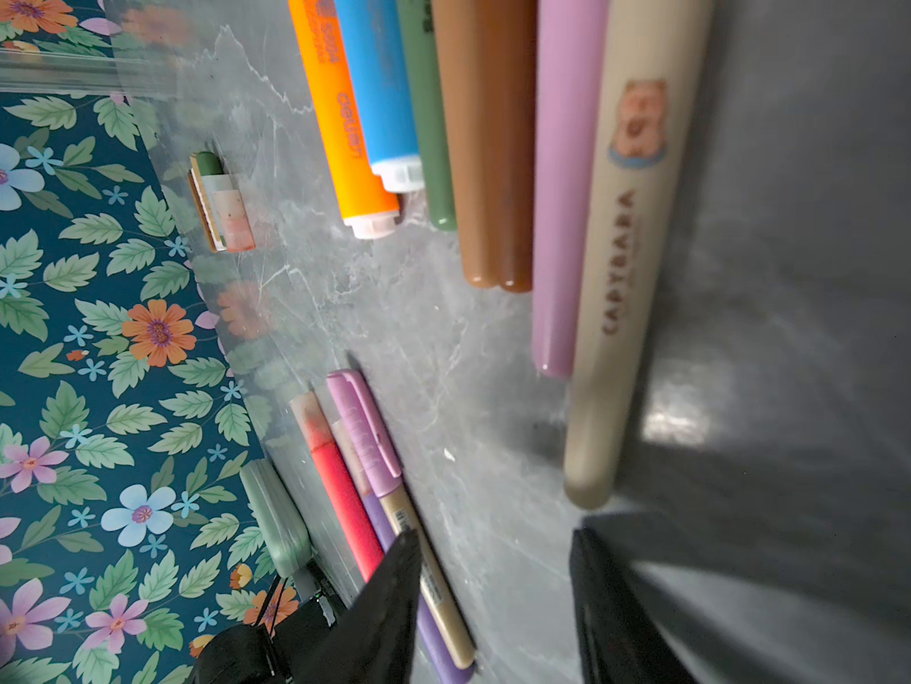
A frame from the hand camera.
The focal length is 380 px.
Prompt: Versus the red pen near <333, 471>, is the beige pen near <656, 39> further right or further left in the image?
[A] left
[B] right
Response: [B]

Prompt: which way from the gripper is the purple pen near <565, 205> in the image, left or right?
[A] left
[B] right
Response: [B]

Prompt: What depth direction, closer to the camera or farther from it, takes the beige pen near <656, 39> to the red pen near <333, 471>?
[A] closer
[B] farther
Response: [B]

Prompt: Relative to where the red pen near <333, 471> is, is the purple pen near <565, 205> farther from the lens or closer to it?
[A] closer
[B] farther
Response: [A]

Prompt: With the purple pen near <565, 205> as the fixed target, is the red pen near <333, 471> moved down or up in the image?
[A] down
[B] up
Response: [B]

Prompt: Vertically in the frame, which direction is the beige pen near <656, 39> from the purple pen near <565, 205>: down or up?
[A] down
[B] up
Response: [B]

